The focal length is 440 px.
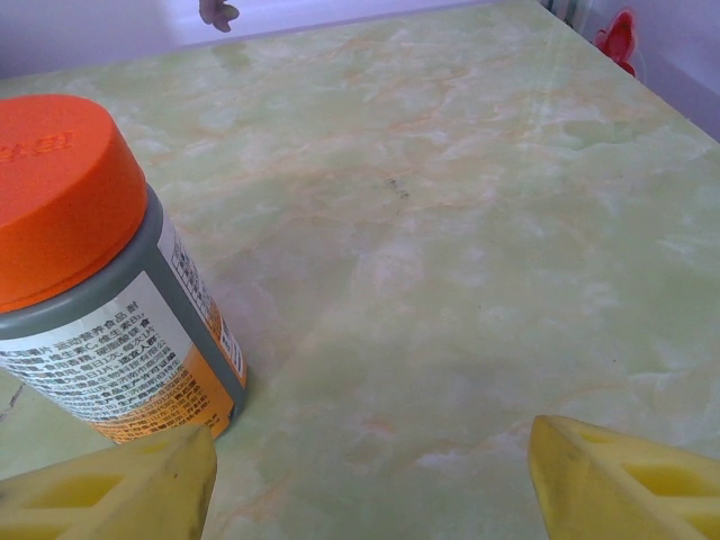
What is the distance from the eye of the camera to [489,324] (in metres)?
0.18

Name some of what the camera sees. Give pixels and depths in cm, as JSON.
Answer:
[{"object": "bottle", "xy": [96, 282], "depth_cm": 9.0}]

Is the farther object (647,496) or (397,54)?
(397,54)

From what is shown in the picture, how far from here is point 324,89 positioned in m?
0.31

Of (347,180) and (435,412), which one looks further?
(347,180)

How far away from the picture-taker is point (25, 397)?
171 millimetres

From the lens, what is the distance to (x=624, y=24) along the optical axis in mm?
365

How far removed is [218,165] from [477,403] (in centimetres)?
19.6

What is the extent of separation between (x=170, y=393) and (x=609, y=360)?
154mm

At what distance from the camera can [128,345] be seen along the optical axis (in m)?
0.10

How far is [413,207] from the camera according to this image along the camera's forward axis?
8.93 inches

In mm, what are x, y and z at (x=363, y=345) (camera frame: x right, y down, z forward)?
(0, 30, 177)

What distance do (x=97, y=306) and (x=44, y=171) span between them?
2.9 cm

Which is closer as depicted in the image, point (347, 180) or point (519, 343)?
point (519, 343)

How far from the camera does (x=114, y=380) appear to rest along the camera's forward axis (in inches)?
4.24

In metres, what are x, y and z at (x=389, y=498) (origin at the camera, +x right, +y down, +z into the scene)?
(0.009, 0.074, 0.140)

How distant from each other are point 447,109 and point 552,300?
15.6 centimetres

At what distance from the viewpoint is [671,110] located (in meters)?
0.27
